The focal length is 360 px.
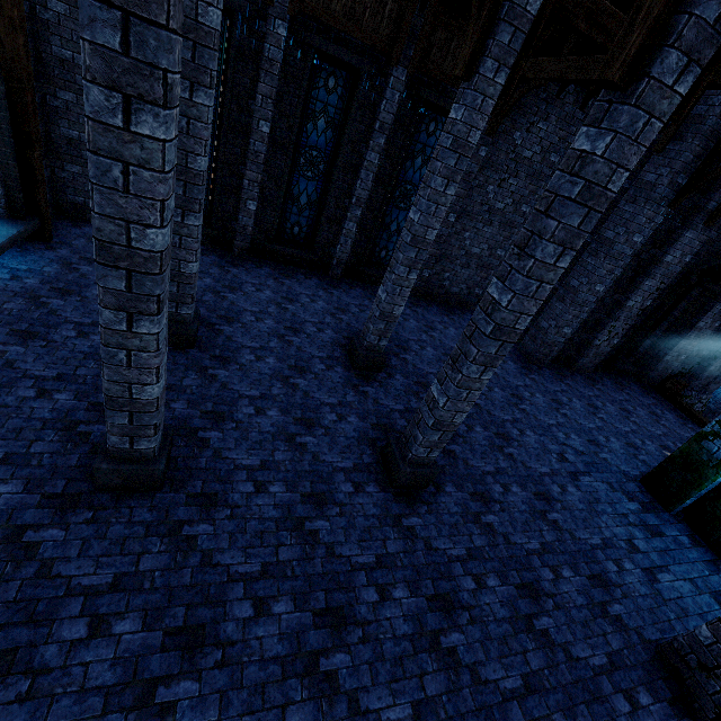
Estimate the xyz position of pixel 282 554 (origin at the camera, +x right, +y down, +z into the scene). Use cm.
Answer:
(-97, 241, 447)

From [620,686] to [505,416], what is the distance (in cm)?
504

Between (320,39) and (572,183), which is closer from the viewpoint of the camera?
(572,183)

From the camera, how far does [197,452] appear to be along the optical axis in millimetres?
5207

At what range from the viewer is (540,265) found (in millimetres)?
3893

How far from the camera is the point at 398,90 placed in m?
9.15

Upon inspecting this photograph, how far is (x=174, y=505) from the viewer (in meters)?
4.51

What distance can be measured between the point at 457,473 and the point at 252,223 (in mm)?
8592

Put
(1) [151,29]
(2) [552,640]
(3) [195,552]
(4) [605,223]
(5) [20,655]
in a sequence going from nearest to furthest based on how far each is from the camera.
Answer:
(1) [151,29], (5) [20,655], (3) [195,552], (2) [552,640], (4) [605,223]

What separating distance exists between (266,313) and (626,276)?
10.6 meters

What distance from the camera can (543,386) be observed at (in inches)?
425

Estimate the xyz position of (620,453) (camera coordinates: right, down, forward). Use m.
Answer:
(6.62, 2.37, 9.19)

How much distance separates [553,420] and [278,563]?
25.9 ft

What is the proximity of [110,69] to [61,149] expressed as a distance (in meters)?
8.91

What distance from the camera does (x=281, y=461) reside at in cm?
556

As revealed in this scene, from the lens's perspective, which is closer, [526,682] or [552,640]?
[526,682]

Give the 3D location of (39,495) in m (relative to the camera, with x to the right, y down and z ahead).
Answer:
(-3.65, 1.53, 4.11)

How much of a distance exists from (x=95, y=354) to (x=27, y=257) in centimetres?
350

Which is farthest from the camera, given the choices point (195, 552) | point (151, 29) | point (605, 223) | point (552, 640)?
point (605, 223)

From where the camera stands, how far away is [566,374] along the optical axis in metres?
12.1

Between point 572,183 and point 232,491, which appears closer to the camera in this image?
point 572,183

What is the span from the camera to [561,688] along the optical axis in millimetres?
4324

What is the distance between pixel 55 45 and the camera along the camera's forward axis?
7.44 metres
